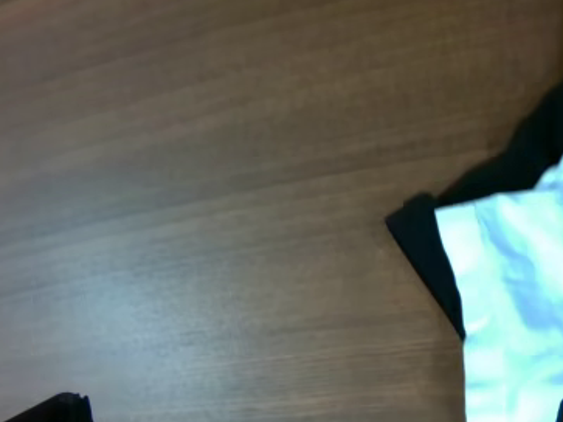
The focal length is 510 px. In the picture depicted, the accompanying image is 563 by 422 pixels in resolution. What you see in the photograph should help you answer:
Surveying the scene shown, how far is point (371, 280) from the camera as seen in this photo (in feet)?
1.019

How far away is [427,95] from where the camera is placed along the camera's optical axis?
32.5 cm

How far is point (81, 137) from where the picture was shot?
41.9cm

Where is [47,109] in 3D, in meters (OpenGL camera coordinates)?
(-0.193, 0.084, -0.439)

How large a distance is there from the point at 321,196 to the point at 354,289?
6.6 cm

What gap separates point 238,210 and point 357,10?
0.164m

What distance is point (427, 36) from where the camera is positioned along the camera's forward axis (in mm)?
334

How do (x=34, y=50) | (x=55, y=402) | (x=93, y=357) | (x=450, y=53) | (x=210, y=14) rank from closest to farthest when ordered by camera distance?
(x=55, y=402) < (x=450, y=53) < (x=93, y=357) < (x=210, y=14) < (x=34, y=50)

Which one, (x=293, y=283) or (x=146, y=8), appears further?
(x=146, y=8)

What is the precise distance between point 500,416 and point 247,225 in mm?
196

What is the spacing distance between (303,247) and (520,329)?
0.141m

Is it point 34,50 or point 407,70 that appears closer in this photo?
point 407,70

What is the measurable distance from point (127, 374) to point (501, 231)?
0.266 m

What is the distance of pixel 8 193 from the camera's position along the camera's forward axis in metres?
0.434

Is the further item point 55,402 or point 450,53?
point 450,53

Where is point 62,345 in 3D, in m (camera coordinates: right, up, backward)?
(-0.161, -0.100, -0.381)

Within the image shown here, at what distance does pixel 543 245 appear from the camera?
26.1 centimetres

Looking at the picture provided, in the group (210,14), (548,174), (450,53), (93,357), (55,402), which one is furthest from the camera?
(210,14)

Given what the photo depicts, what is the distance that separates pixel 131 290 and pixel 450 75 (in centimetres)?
26.7

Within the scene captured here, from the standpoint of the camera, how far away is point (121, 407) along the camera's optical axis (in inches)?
13.88

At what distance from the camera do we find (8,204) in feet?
1.415

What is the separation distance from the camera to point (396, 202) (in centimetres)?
31.6

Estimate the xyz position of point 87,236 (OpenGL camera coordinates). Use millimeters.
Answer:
(-146, -20, -395)
